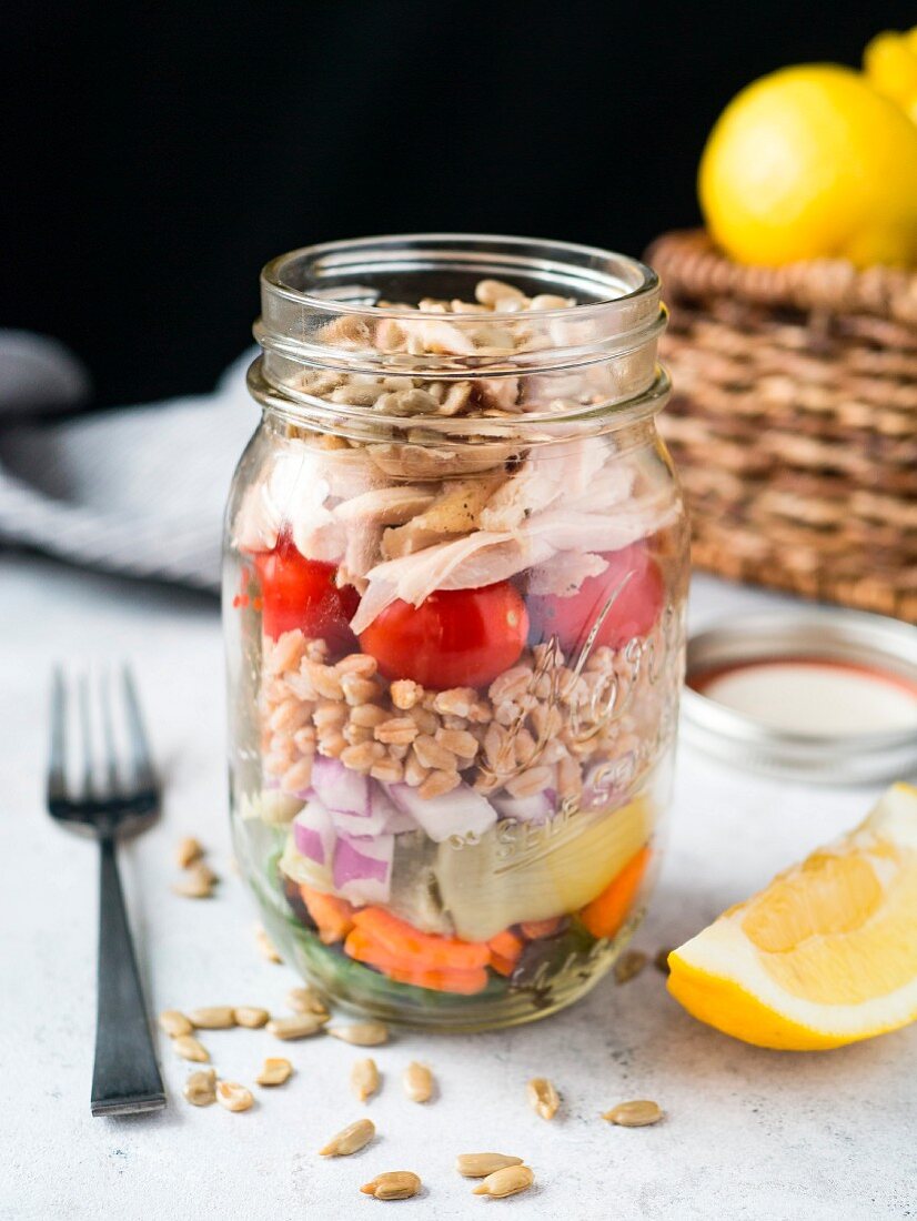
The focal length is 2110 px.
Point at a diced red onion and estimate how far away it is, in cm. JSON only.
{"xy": [446, 810], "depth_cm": 35.5}
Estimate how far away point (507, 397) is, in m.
0.352
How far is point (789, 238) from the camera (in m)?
0.539
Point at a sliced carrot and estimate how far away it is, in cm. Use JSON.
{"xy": [413, 968], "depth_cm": 37.1}
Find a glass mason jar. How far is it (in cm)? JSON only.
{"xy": [456, 619], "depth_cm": 34.7}
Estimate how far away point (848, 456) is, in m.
0.541
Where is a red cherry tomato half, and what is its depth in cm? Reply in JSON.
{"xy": [450, 636], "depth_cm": 34.7}
